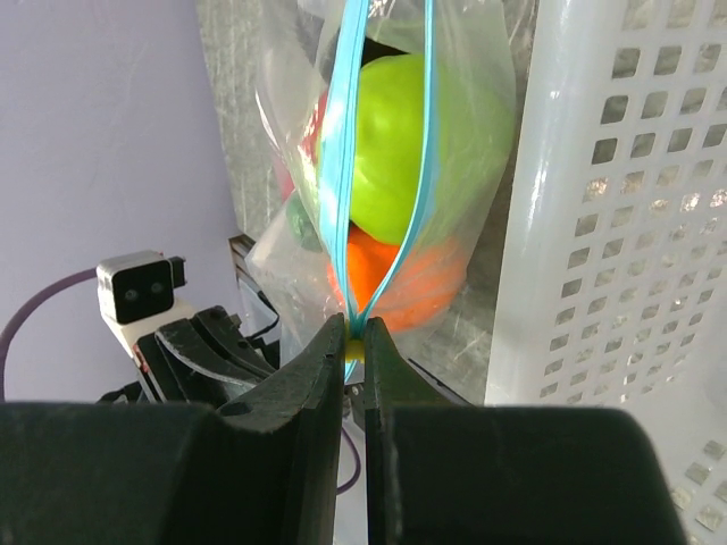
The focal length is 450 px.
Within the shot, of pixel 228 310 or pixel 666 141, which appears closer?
pixel 666 141

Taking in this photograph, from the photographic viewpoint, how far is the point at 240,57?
49.5 cm

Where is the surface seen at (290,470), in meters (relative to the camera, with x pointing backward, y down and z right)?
(-0.067, 0.030, -0.012)

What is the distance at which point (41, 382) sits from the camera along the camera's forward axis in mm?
632

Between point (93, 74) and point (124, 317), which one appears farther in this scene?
point (93, 74)

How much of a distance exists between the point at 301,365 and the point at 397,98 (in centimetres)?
11.9

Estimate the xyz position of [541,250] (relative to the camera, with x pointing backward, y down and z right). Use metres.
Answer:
(-0.123, -0.005, 0.047)

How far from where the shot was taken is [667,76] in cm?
10.9

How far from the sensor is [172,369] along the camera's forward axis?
284mm

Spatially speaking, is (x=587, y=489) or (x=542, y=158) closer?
(x=587, y=489)

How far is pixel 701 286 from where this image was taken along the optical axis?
16.1 cm

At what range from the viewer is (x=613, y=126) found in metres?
0.110

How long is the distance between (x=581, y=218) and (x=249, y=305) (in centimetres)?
69.9

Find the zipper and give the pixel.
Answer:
(426, 112)

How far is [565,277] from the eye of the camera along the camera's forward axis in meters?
0.128

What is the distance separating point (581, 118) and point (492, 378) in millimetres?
88

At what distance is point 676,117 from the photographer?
11.7cm
